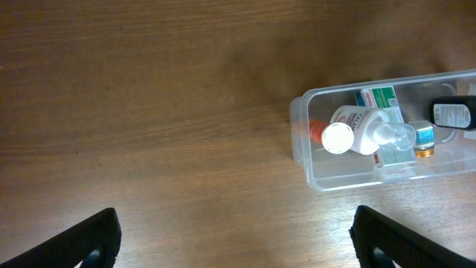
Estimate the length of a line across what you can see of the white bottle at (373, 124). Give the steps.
Real size ≈ 5.7 cm
Edges: (370, 153), (375, 108)
Size in pixels = sqrt((375 - 370)^2 + (153 - 108)^2) = 45 px
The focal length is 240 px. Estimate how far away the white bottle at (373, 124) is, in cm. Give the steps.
Depth = focal length * real size / size in pixels = 240 * 5.7 / 45 = 30.4 cm
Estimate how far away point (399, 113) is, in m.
0.359
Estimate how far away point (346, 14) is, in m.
0.382
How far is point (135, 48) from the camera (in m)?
0.370
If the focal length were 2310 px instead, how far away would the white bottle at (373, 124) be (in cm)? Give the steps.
Depth = focal length * real size / size in pixels = 2310 * 5.7 / 45 = 292.6 cm
